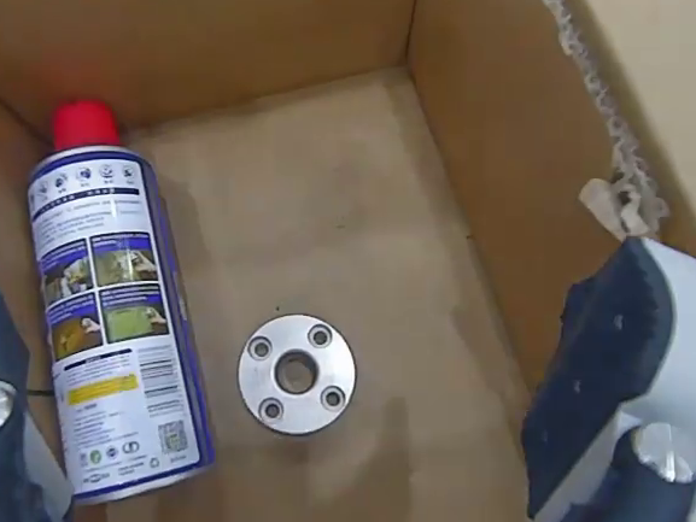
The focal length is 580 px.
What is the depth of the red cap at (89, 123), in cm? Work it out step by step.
Physical size ~ 3.1 cm
Opposite edges: (52, 127), (115, 121)
Apparent size = sqrt((115 - 52)**2 + (127 - 121)**2) = 63 px
Depth = focal length * physical size / apparent size = 580 * 3.1 / 63 = 28.5 cm
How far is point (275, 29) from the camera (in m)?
0.28
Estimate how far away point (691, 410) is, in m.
0.07
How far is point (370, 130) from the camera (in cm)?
32.5
